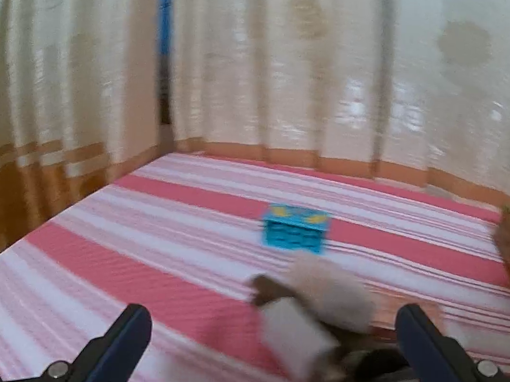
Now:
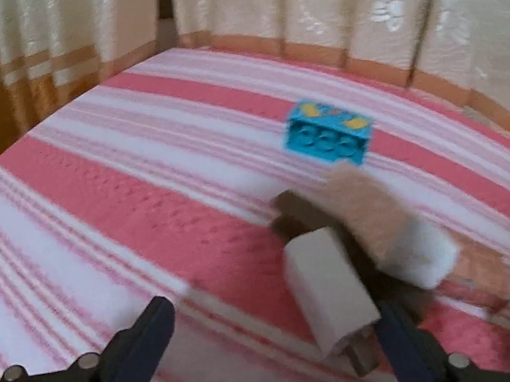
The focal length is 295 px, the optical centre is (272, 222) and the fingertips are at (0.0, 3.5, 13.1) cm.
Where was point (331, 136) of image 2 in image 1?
[297, 231]
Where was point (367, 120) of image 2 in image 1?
[326, 216]
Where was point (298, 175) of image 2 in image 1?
[271, 262]
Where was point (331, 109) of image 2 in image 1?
[297, 209]
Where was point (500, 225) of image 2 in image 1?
[448, 282]
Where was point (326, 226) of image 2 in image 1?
[284, 295]
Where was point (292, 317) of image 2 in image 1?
[267, 360]
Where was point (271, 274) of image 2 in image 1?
[251, 332]
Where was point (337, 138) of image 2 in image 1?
[302, 233]
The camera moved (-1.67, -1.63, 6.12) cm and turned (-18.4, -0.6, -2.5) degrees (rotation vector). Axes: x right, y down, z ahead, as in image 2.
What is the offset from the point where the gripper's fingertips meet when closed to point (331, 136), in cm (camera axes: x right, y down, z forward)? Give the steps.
Same point in image 1: (297, 231)
Lens distortion: too large to triangulate
Depth ≈ 21.0 cm
Right of the camera ≈ 4.4 cm
Down from the camera ≈ -6.4 cm
From the fingertips = (right, down, depth) - fingertips = (4.4, -6.4, 21.0) - (0.0, 3.5, 13.1) = (4.4, -9.9, 7.9) cm
Is that point where the fingertips would close? no
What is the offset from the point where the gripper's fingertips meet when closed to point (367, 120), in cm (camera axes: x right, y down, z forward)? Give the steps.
Same point in image 1: (326, 216)
Lens distortion: too large to triangulate
Depth ≈ 21.4 cm
Right of the camera ≈ 7.4 cm
Down from the camera ≈ -8.0 cm
From the fingertips = (right, down, depth) - fingertips = (7.4, -8.0, 21.4) - (0.0, 3.5, 13.1) = (7.4, -11.5, 8.3) cm
Is that point where the fingertips would close? no
